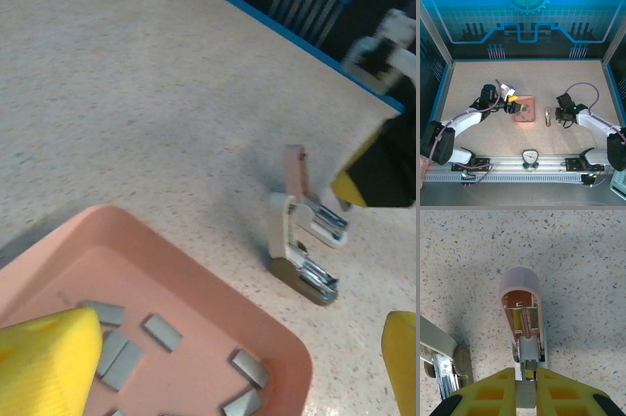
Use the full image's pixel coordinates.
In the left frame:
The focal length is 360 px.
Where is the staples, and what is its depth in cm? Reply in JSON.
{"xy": [162, 331], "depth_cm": 23.8}
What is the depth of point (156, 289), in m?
0.26
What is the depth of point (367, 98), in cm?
60.1
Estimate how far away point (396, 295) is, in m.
0.35
